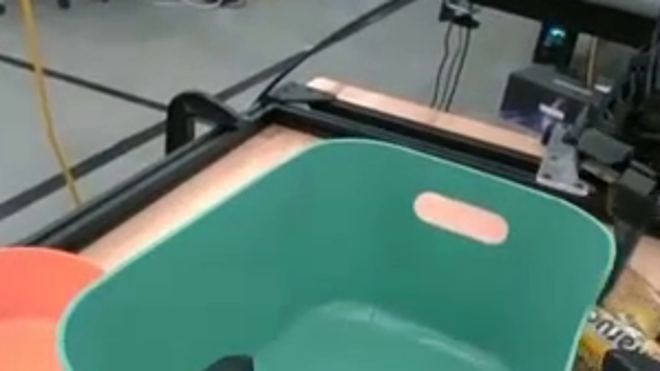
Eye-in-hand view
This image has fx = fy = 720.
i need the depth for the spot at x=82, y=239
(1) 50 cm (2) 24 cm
1
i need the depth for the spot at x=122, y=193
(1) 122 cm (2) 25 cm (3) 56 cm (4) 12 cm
3
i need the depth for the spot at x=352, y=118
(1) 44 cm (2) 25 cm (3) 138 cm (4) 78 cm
4
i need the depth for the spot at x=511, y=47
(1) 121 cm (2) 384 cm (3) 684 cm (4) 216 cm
2
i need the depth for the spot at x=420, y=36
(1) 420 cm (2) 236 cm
1
